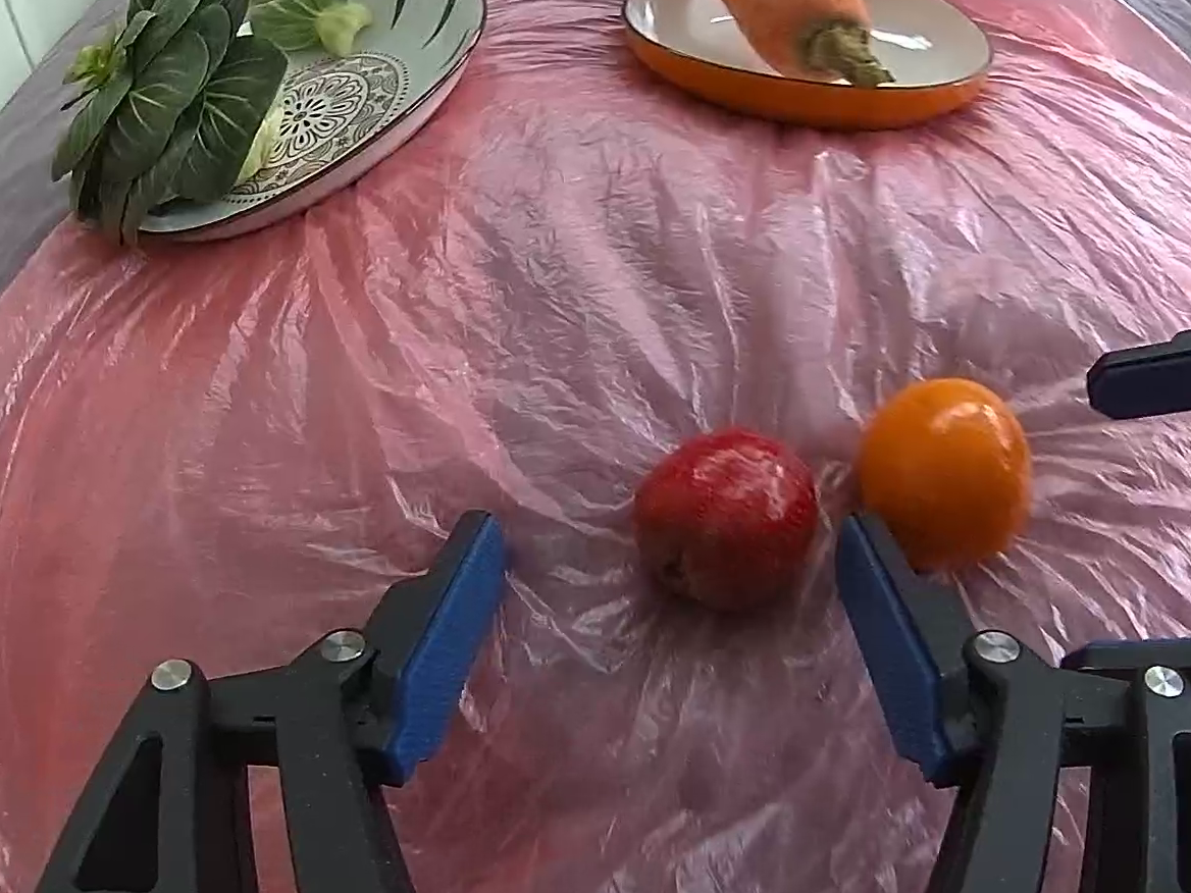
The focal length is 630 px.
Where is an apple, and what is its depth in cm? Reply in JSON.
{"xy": [726, 517], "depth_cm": 10.9}
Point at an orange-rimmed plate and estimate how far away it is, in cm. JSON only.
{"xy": [928, 79], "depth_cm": 21.9}
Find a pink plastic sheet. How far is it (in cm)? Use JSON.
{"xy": [561, 303], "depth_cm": 15.4}
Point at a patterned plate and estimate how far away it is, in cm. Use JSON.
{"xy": [418, 99], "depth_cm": 19.8}
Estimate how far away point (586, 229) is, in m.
0.170
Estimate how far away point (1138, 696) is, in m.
0.057
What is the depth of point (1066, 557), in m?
0.120
